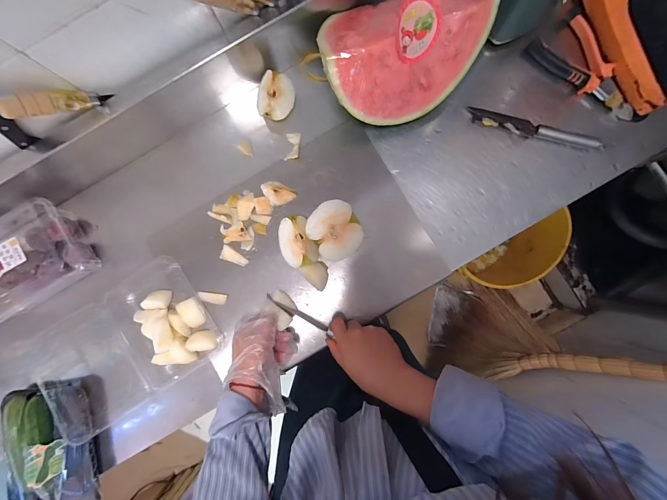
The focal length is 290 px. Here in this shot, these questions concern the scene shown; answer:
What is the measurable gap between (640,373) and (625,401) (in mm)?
81

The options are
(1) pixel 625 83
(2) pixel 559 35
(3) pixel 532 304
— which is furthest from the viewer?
(3) pixel 532 304

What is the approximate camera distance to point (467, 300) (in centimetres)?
121.5

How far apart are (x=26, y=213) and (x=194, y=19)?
1.185 ft

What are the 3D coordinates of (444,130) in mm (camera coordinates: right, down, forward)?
(177, -190, 467)

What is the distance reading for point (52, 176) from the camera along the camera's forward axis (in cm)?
48.2

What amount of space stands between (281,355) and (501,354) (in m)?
0.913

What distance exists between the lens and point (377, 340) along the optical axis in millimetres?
396

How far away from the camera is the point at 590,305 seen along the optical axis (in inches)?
42.23

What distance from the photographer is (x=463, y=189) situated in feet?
1.554

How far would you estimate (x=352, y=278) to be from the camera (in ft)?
1.545

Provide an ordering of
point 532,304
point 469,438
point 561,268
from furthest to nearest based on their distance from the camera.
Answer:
point 532,304 > point 561,268 > point 469,438

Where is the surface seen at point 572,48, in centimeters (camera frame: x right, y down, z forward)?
(39.5, -33.3, 48.2)

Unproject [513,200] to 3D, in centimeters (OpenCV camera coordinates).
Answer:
(28.7, -7.8, 46.6)

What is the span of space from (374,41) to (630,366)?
0.905 m

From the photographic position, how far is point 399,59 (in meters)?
0.366

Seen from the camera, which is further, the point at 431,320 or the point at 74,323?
the point at 431,320

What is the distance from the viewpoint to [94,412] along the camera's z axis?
474 millimetres

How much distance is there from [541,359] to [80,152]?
1.205 m

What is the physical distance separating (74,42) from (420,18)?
1.311 feet

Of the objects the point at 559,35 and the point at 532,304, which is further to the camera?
the point at 532,304

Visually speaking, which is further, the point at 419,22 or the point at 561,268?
the point at 561,268

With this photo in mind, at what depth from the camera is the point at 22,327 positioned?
51.4cm
